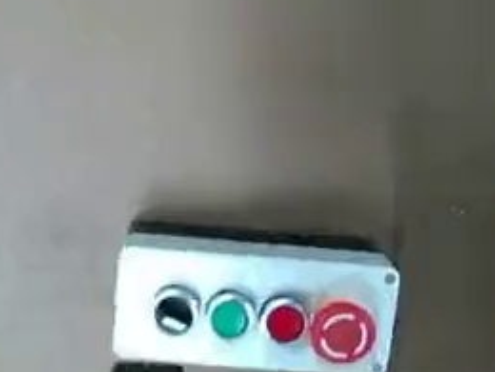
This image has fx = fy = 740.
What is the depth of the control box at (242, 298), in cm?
44.8
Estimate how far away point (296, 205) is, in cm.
50.6
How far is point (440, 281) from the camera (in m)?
0.516
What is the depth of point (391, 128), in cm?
49.7
